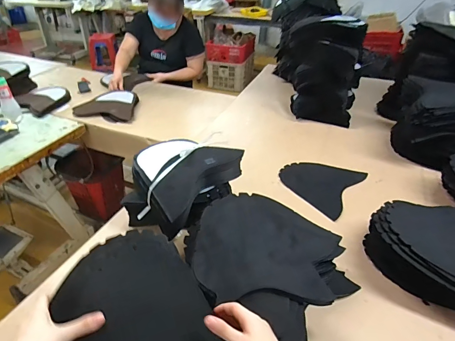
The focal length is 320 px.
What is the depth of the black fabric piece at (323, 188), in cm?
97.6
